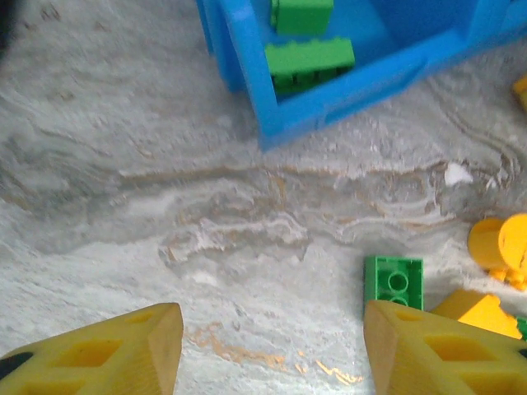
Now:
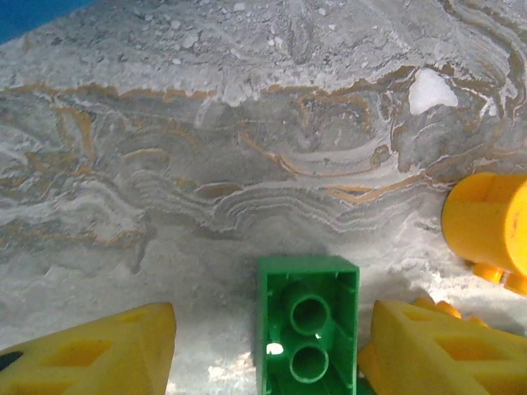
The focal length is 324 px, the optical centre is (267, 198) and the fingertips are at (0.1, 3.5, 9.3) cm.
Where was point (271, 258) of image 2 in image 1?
[373, 256]
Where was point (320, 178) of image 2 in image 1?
[397, 217]
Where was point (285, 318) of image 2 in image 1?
[385, 283]
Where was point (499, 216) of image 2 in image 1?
[496, 237]
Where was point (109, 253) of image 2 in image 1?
[289, 249]
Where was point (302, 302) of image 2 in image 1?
[393, 275]
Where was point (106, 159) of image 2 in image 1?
[290, 202]
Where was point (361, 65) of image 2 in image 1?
[418, 160]
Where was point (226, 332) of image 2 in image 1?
[347, 298]
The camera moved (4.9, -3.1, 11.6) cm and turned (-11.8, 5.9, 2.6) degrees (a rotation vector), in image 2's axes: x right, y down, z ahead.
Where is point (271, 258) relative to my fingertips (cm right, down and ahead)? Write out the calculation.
Match in image 1: (373, 256)
Lens distortion: small
Corrected for the turn = (373, 256) rotated by (11.8, -5.9, -2.6) degrees = (337, 184)
Parallax in y = 184 - 258 = -74 px
Pixels from centre = 184 - 198 = -14 px
Depth = (focal length * move down - pixels from centre * move ahead) / parallax = (324 * (-3.1) - (-14) * 11.6) / (-74) = (-1004.4 - (-162.4)) / (-74) = -842 / (-74) = 11.4 cm
Right of the camera = (x - centre x) * depth / focal length = (271 - 267) * 11.4 / 324 = 0.1 cm
Down from the camera = (y - centre y) * depth / focal length = (258 - 198) * 11.4 / 324 = 2.1 cm
Offset = (right, down, depth) - fingertips = (0.1, 2.1, 11.4) - (0.1, 3.5, 9.3) = (0.0, -1.4, 2.1) cm
Would closing now pinch that exact spot? no
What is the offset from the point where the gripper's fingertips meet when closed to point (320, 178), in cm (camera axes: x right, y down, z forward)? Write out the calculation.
Match in image 1: (397, 217)
Lens distortion: small
Corrected for the turn = (397, 217) rotated by (11.8, -5.9, -2.6) degrees = (360, 145)
Parallax in x = 360 - 320 = 40 px
Pixels from centre = 360 - 267 = 93 px
Depth = (focal length * move right - pixels from centre * move ahead) / parallax = (324 * 4.9 - 93 * 11.6) / 40 = (1587.6 - 1078.8) / 40 = 508.8 / 40 = 12.7 cm
Right of the camera = (x - centre x) * depth / focal length = (320 - 267) * 12.7 / 324 = 2.1 cm
Down from the camera = (y - centre y) * depth / focal length = (178 - 198) * 12.7 / 324 = -0.8 cm
Offset = (right, down, depth) - fingertips = (2.1, -0.8, 12.7) - (0.1, 3.5, 9.3) = (2.0, -4.3, 3.4) cm
Would closing now pinch that exact spot? no
